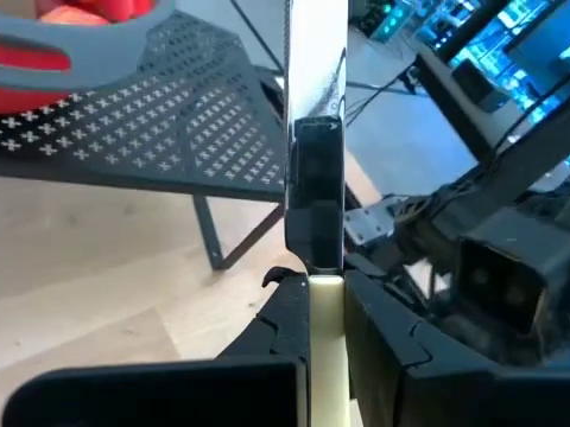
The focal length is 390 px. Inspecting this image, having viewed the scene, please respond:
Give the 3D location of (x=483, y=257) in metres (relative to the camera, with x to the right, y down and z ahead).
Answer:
(0.097, 0.022, 0.185)

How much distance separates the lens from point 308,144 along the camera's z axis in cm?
9.7

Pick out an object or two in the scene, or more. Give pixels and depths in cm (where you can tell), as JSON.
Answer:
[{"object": "dark collar", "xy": [316, 189], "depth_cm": 9.8}, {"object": "yellow handle", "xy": [323, 344]}]

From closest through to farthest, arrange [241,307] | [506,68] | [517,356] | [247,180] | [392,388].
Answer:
[392,388] → [517,356] → [247,180] → [241,307] → [506,68]

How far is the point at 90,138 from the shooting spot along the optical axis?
0.226m

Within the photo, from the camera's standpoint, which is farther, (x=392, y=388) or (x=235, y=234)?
(x=235, y=234)

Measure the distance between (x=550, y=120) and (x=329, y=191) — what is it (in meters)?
0.410

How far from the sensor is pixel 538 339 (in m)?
0.173

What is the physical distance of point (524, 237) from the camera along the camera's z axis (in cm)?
17.8

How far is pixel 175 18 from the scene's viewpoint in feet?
1.180

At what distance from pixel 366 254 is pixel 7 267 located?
1.288ft

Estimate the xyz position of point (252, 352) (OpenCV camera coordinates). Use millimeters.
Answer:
(-5, 23, 62)

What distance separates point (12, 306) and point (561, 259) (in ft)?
1.105

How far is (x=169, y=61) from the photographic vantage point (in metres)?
0.317

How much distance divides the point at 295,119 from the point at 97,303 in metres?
0.278

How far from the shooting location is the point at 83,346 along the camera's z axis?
28.6 centimetres

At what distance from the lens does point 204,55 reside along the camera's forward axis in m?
0.354
